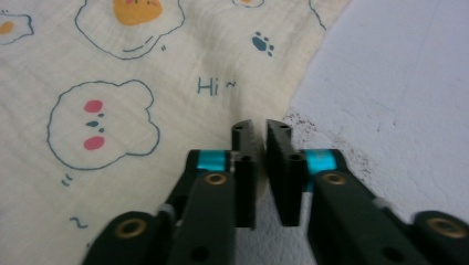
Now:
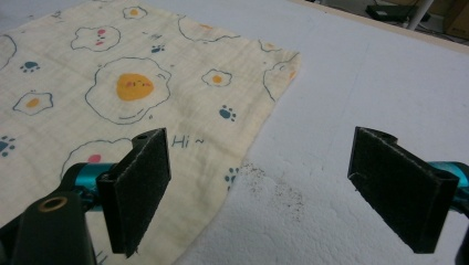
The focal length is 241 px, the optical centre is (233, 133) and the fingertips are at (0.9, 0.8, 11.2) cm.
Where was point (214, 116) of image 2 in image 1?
[245, 47]
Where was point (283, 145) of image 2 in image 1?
[340, 89]
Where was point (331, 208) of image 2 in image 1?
[408, 178]
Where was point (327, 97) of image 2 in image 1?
[399, 25]
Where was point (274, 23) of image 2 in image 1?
out of view
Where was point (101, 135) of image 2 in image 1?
[101, 74]
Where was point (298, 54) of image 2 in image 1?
out of view
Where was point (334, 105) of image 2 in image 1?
[409, 36]
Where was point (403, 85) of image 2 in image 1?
out of view
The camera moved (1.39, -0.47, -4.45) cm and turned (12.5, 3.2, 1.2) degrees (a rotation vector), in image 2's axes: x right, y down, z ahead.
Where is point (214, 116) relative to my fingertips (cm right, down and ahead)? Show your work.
Same point in image 1: (245, 47)
Lens distortion: small
With the camera's turn undone = (245, 47) rotated by (-12.5, -3.2, -1.2) degrees = (230, 103)
Shift in x = 230 - 214 = 16 px
Pixels from centre = 230 - 233 = -3 px
Depth = (focal length × move right - pixels from centre × move ahead) / shift = (241 × 1.39 - (-3) × (-4.45)) / 16 = (334.99 - 13.35) / 16 = 321.64 / 16 = 20.1 cm
Right of the camera = (x - centre x) × depth / focal length = (214 - 233) × 20.1 / 241 = -1.6 cm
Down from the camera = (y - centre y) × depth / focal length = (116 - 133) × 20.1 / 241 = -1.4 cm
From the fingertips = (right, down, depth) - fingertips = (-1.6, -1.4, 20.1) - (0.9, 0.8, 11.2) = (-2.5, -2.2, 8.9) cm
Would closing now pinch that exact spot? no
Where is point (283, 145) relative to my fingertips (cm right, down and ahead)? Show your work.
Same point in image 1: (340, 89)
Lens distortion: small
With the camera's turn undone = (340, 89) rotated by (-12.5, -3.2, -1.2) degrees = (322, 140)
Shift in x = 322 - 283 = 39 px
Pixels from centre = 322 - 233 = 89 px
Depth = (focal length × move right - pixels from centre × move ahead) / shift = (241 × 1.39 - 89 × (-4.45)) / 39 = (334.99 - (-396.05)) / 39 = 731.04 / 39 = 18.7 cm
Right of the camera = (x - centre x) × depth / focal length = (283 - 233) × 18.7 / 241 = 3.9 cm
Down from the camera = (y - centre y) × depth / focal length = (145 - 133) × 18.7 / 241 = 0.9 cm
From the fingertips = (right, down, depth) - fingertips = (3.9, 0.9, 18.7) - (0.9, 0.8, 11.2) = (3.0, 0.1, 7.5) cm
Would closing now pinch that exact spot? no
